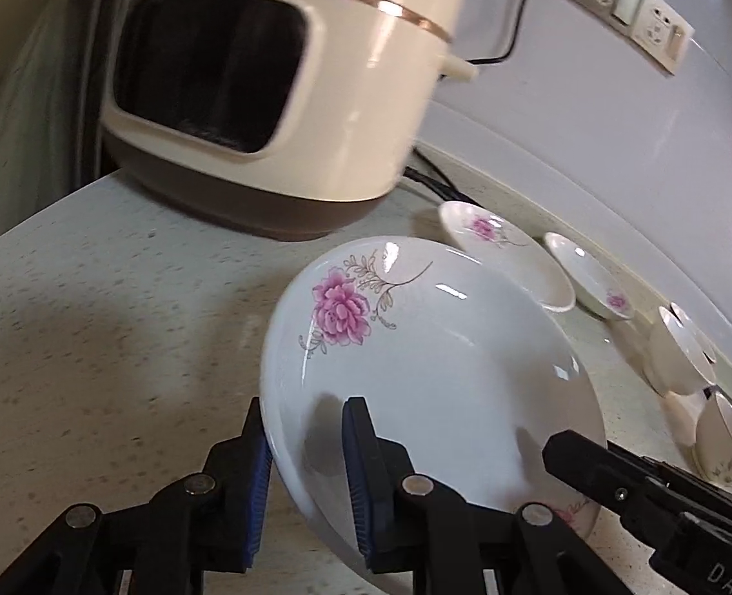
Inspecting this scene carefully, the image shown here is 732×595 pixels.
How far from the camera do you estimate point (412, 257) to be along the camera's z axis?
0.174 meters

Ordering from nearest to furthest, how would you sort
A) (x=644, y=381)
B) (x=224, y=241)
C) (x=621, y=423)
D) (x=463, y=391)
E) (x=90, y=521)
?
1. (x=90, y=521)
2. (x=463, y=391)
3. (x=224, y=241)
4. (x=621, y=423)
5. (x=644, y=381)

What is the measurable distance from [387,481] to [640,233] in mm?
563

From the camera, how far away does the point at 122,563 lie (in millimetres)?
54

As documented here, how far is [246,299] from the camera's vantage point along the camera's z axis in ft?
0.656

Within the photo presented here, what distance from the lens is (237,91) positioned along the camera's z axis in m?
0.164

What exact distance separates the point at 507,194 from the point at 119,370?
1.527 feet

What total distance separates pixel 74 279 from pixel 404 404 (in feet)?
0.545

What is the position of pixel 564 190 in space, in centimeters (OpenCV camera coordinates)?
(26.3, -13.8, 46.3)

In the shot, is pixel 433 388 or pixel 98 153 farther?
pixel 98 153

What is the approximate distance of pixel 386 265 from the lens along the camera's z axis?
0.168m

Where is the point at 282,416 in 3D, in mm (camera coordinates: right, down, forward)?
(-21, 31, 99)

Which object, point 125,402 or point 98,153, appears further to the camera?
point 98,153

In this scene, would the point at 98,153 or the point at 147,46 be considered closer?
the point at 147,46

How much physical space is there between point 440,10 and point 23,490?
11.69 inches

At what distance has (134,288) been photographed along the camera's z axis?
173 millimetres

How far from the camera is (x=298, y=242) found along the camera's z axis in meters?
0.260

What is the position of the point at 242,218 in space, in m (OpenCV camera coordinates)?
(-0.072, -0.047, 0.222)

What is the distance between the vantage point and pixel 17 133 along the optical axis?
339 mm

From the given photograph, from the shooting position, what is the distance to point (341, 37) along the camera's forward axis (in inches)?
6.34

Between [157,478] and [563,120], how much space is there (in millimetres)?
523

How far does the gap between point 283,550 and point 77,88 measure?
0.512 m

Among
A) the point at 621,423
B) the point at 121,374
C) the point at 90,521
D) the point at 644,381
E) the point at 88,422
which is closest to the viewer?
the point at 90,521
